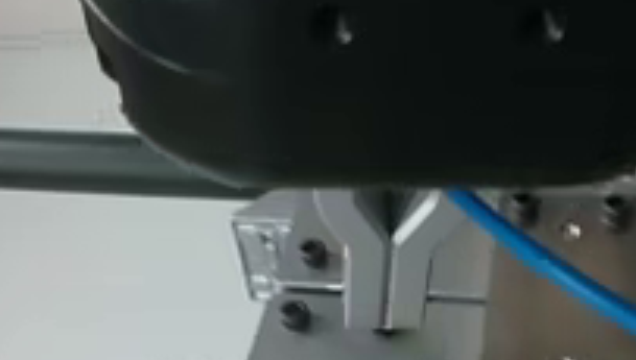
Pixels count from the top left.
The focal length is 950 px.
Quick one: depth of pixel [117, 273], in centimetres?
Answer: Close to 133.8 cm.
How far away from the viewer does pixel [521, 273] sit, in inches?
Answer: It's 12.3 in away.
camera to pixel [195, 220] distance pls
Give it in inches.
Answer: Roughly 55.4 in.
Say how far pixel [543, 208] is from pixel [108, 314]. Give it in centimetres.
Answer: The distance is about 102.6 cm.
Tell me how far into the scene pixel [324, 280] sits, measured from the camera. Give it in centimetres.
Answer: 32.7 cm.
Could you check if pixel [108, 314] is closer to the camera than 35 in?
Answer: No
